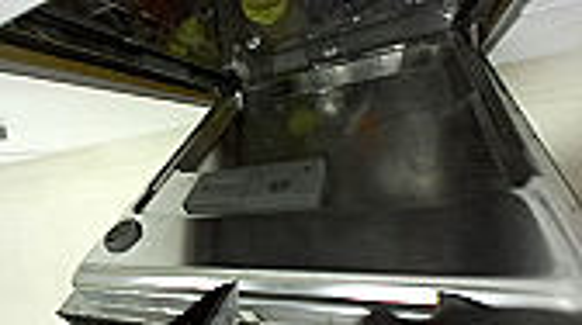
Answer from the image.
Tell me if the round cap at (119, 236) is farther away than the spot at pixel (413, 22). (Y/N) N
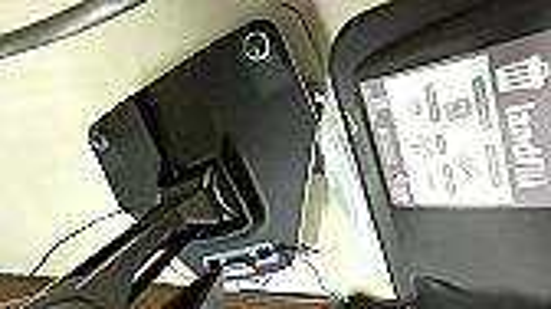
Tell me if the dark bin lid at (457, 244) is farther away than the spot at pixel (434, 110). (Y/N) Y
